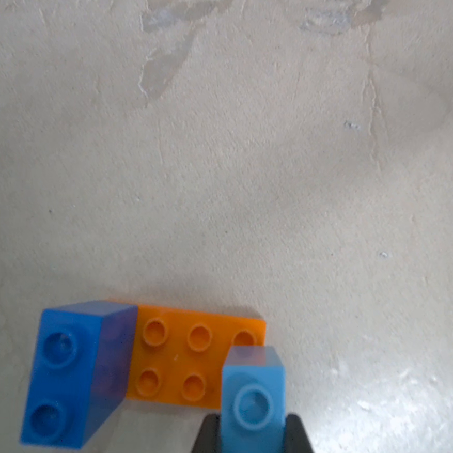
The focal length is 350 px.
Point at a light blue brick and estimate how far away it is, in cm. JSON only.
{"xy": [254, 390], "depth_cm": 8.5}
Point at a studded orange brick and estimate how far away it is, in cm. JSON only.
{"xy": [182, 345], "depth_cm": 12.4}
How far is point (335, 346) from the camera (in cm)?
13.6
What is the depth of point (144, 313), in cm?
12.7
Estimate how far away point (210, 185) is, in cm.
14.1
